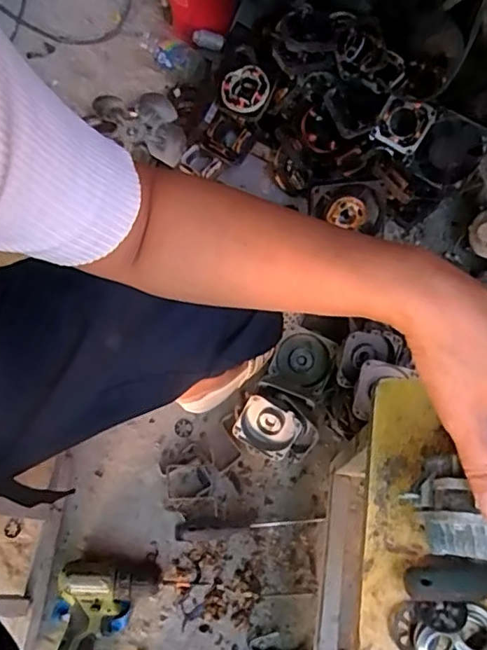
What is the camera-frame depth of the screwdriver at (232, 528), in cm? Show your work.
Opposite edges: (177, 524), (322, 522)
Physical size across the line of sight ≈ 21.3 cm
Size in the image = sqrt((322 - 177)^2 + (524 - 522)^2) = 145 px
Focal length ≈ 550 px
Distance = focal length * physical size / size in the image = 550 * 21.3 / 145 = 80.8 cm
